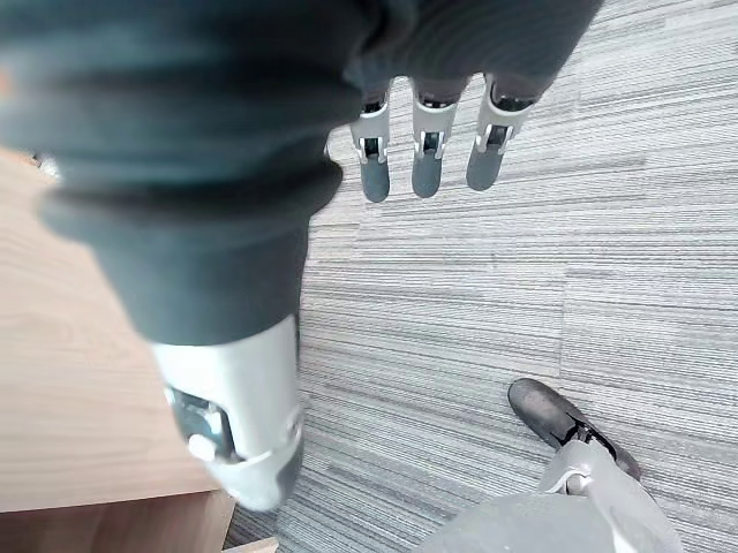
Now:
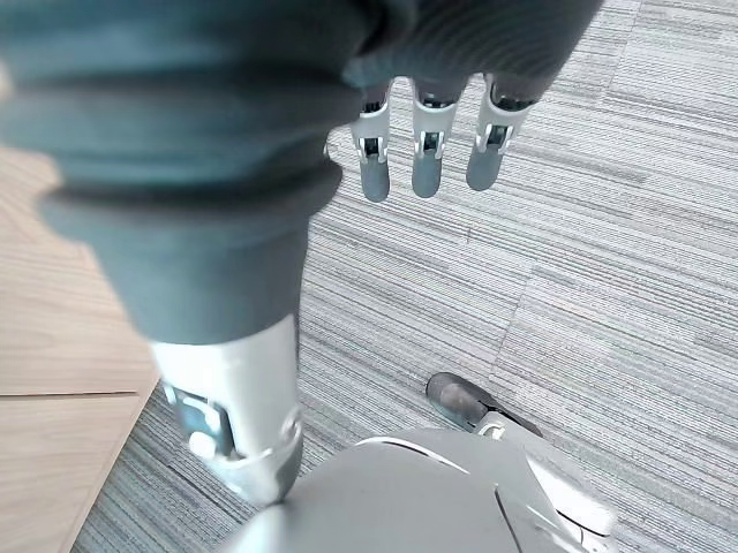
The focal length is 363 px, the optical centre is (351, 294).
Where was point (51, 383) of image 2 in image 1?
[152, 484]
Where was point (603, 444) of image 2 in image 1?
[710, 433]
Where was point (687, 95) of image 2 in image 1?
[655, 79]
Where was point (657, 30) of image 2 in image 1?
[606, 41]
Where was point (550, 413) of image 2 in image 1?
[638, 414]
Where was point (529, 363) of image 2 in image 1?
[596, 366]
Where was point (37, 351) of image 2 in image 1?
[138, 454]
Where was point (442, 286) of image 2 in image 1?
[482, 314]
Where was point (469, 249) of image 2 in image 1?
[498, 272]
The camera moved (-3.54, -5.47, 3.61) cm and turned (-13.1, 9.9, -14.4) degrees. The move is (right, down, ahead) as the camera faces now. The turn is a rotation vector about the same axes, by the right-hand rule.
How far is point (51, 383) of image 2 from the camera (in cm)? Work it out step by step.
In image 1: (152, 484)
Lens distortion: small
Corrected for the turn = (152, 484) rotated by (13.1, -9.9, 14.4) degrees = (47, 341)
Parallax in y = 341 - 383 = -42 px
Pixels from centre = 341 - 294 = 47 px
Depth = (focal length * move down - pixels from centre * move ahead) / parallax = (363 * (-5.47) - 47 * 3.61) / (-42) = (-1985.61 - 169.67) / (-42) = -2155.28 / (-42) = 51.3 cm
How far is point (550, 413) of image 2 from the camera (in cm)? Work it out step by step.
In image 1: (638, 414)
Lens distortion: small
Corrected for the turn = (638, 414) rotated by (13.1, -9.9, 14.4) degrees = (513, 369)
Parallax in y = 369 - 413 = -44 px
Pixels from centre = 369 - 294 = 75 px
Depth = (focal length * move down - pixels from centre * move ahead) / parallax = (363 * (-5.47) - 75 * 3.61) / (-44) = (-1985.61 - 270.75) / (-44) = -2256.36 / (-44) = 51.3 cm
